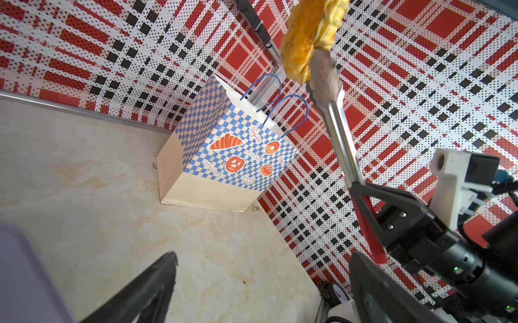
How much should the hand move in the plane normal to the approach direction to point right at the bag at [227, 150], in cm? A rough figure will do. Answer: Left: 8 cm, down: 8 cm.
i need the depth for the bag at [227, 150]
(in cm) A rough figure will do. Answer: 42 cm.
